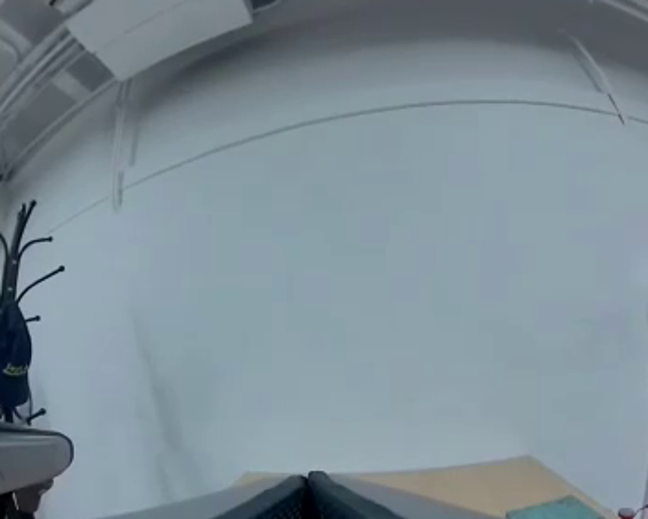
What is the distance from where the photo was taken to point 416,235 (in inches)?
41.95

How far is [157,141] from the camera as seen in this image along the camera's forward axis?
4.919ft

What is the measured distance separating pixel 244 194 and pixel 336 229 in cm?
45.4

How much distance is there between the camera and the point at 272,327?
1033mm

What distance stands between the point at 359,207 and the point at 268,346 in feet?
2.12

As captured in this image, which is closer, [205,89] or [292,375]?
[292,375]

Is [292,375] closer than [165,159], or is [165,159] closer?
[292,375]

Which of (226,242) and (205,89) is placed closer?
(226,242)

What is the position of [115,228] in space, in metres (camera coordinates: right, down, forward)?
(-1.128, -0.226, 1.351)

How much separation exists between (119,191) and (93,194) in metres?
0.24

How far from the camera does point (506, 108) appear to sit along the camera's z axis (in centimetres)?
121.5

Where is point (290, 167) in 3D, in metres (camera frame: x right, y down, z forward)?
(-0.142, -0.410, 1.255)

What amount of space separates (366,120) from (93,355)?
5.779 ft

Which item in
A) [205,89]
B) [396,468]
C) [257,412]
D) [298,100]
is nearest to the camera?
[396,468]

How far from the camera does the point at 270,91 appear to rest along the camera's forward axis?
1.45 meters

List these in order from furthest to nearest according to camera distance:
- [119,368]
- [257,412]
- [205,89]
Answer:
[205,89] > [119,368] > [257,412]

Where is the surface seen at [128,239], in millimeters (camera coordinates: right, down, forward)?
(-1006, -151, 1303)

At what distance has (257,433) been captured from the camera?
907 millimetres

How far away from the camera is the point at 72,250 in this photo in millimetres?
1382

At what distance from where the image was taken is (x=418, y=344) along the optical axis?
934 millimetres

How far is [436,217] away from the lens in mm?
1077

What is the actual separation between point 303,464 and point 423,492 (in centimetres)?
45.3

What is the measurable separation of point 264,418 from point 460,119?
1.53 metres
